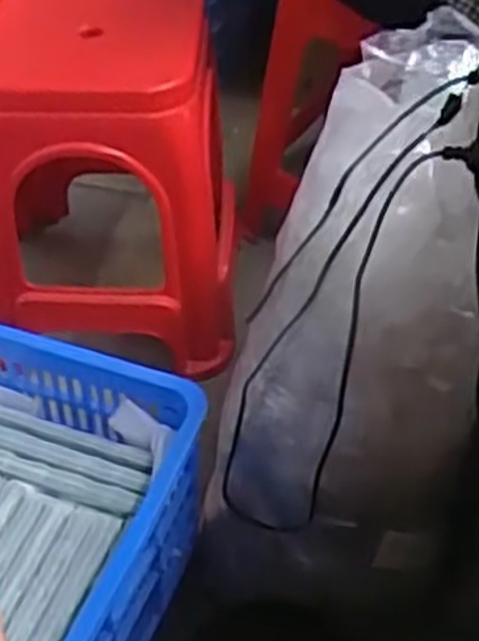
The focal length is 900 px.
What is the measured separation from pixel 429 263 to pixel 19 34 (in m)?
0.615

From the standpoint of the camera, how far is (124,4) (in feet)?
3.833

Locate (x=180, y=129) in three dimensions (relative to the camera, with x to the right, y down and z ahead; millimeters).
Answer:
(-74, -229, 1120)

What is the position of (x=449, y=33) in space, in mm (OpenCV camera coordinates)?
(195, -267, 900)

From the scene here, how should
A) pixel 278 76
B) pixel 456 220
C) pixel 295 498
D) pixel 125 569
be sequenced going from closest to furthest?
pixel 456 220 → pixel 125 569 → pixel 295 498 → pixel 278 76

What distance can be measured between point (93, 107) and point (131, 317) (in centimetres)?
30.3

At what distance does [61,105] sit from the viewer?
1.076 metres

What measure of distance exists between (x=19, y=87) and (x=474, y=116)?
526 millimetres

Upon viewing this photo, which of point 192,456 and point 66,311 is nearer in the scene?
point 192,456

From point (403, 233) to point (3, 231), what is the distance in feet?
1.963

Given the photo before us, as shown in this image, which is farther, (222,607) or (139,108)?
(139,108)

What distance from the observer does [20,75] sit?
3.514 feet

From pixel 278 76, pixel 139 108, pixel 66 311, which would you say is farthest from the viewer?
pixel 278 76

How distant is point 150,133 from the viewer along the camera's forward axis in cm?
109.9

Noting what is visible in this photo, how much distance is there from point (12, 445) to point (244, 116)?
93.2 centimetres

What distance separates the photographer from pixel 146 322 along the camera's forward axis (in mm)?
1258

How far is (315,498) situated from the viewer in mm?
886

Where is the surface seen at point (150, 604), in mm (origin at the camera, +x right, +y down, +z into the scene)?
(-94, 301, 917)

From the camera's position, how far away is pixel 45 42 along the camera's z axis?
1105mm

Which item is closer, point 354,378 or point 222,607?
point 354,378

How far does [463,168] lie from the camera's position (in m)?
0.728

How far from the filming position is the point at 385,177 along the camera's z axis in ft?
2.518

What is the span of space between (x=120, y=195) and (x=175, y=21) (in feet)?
1.608
